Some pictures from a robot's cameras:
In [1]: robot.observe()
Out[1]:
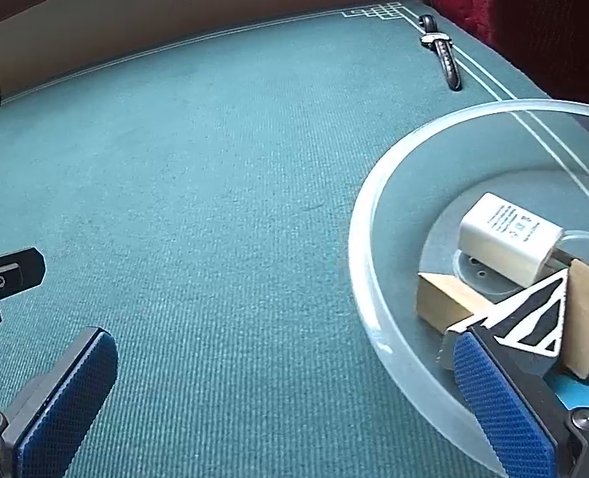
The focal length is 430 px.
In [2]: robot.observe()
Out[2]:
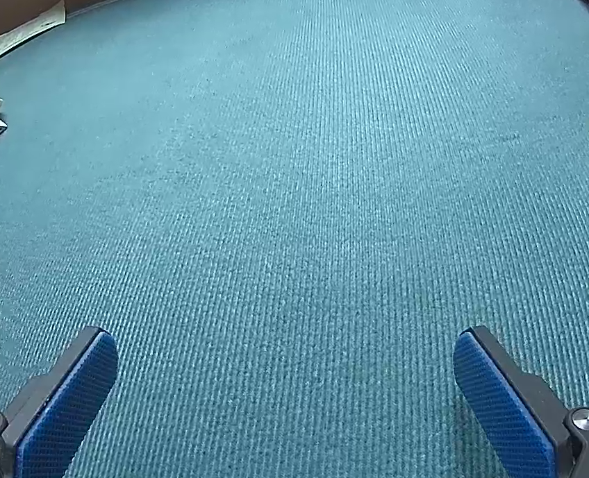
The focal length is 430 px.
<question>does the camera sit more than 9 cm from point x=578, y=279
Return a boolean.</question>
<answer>True</answer>
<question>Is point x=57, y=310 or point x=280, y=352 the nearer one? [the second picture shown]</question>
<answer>Point x=280, y=352</answer>
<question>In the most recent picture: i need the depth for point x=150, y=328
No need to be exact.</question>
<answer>15 cm</answer>
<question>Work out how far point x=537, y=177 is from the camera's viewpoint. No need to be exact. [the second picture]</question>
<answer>16 cm</answer>
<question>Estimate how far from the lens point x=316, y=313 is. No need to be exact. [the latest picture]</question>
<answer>15 cm</answer>
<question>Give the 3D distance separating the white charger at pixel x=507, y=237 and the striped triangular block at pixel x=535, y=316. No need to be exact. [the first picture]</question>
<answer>5 cm</answer>
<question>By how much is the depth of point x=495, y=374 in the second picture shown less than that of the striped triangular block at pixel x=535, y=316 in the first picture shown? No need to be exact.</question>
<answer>5 cm</answer>
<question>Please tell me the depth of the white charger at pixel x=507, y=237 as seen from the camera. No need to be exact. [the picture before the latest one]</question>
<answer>17 cm</answer>
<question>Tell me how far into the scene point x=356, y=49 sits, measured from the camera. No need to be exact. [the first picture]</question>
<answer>41 cm</answer>
